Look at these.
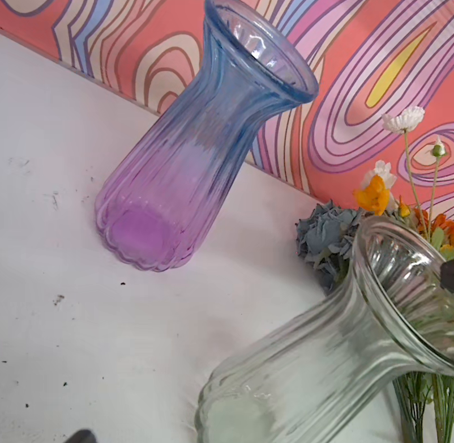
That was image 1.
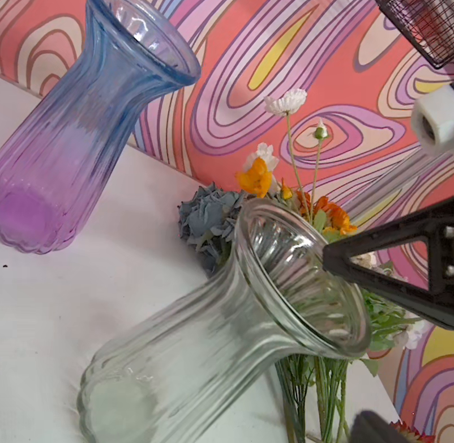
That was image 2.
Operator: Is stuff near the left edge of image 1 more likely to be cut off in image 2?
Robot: Yes.
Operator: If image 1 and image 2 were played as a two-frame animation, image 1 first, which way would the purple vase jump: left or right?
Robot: Left.
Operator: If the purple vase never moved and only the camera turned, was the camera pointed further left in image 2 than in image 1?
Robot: No.
